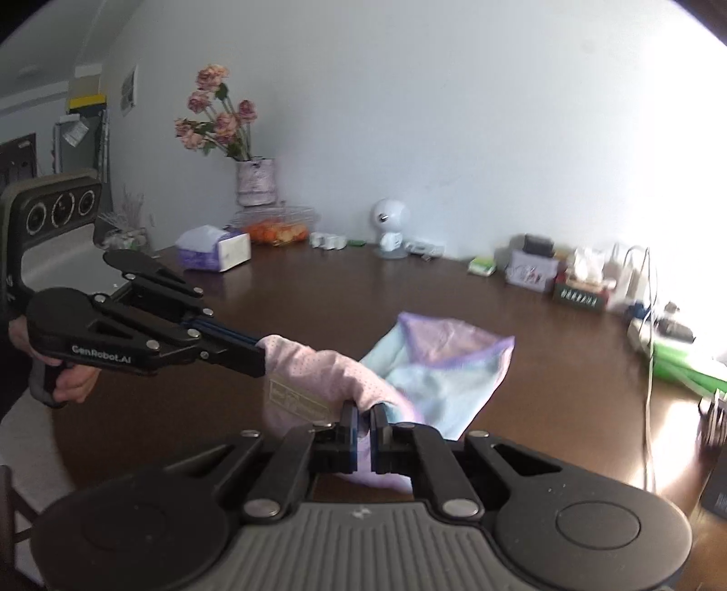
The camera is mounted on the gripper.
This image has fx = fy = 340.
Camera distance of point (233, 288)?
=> 23.5 inches
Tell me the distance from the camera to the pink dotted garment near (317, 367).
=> 5.9 inches
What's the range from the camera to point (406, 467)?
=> 3.6 inches
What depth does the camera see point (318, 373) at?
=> 5.8 inches
